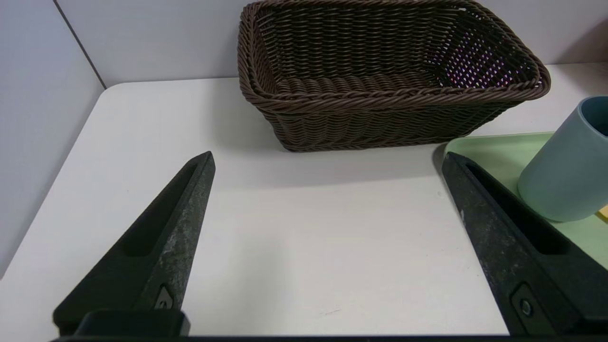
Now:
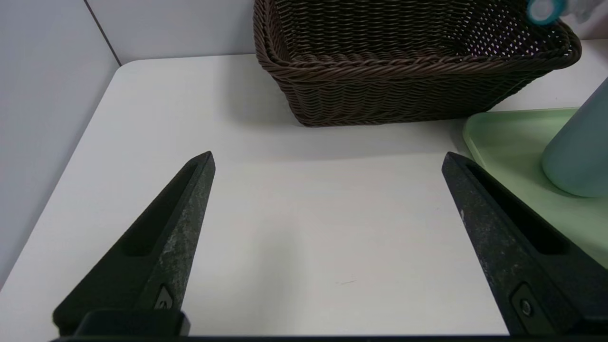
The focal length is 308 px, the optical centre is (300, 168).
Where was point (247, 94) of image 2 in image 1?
[232, 119]
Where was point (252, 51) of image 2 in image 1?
[237, 77]
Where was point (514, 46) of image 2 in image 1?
[490, 74]
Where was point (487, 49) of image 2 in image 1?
[465, 75]
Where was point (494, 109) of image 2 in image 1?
[472, 134]
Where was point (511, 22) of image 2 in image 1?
[486, 51]
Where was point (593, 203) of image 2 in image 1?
[567, 226]
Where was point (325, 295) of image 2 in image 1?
[310, 326]
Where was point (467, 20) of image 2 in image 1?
[446, 46]
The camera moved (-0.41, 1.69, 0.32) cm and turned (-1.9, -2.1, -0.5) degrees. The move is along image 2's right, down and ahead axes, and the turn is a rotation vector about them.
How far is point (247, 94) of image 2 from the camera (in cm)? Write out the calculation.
In image 1: (232, 119)
Lens distortion: small
With the camera's turn undone = (232, 119) rotated by (1.9, 2.1, 0.5) degrees = (244, 108)
Parallax in y = 108 − 94 = 14 px
Pixels from centre = 108 − 168 = -60 px
Depth = (focal length × move down − pixels from centre × move ahead) / parallax = (308 × 1.69 − (-60) × 0.32) / 14 = (520.52 − (-19.2)) / 14 = 539.72 / 14 = 38.6 cm
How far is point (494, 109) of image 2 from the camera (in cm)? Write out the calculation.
In image 1: (472, 134)
Lens distortion: small
With the camera's turn undone = (472, 134) rotated by (1.9, 2.1, 0.5) degrees = (488, 124)
Parallax in y = 124 − 109 = 15 px
Pixels from centre = 124 − 168 = -44 px
Depth = (focal length × move down − pixels from centre × move ahead) / parallax = (308 × 1.69 − (-44) × 0.32) / 15 = (520.52 − (-14.08)) / 15 = 534.6 / 15 = 35.6 cm
